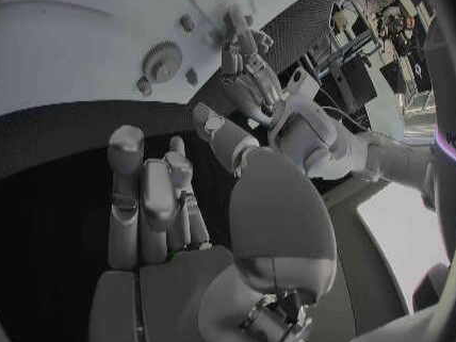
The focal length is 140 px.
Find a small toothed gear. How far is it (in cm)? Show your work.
Pixel: (163, 61)
Endpoints: (162, 43), (162, 82)
Apparent size = 82 − 43 = 39 px
Actual size ≈ 4.7 cm
Distance = focal length × actual size ÷ apparent size = 140 × 4.7 ÷ 39 = 16.9 cm
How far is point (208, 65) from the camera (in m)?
0.270
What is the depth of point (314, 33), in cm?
34.5
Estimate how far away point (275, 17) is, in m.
0.220
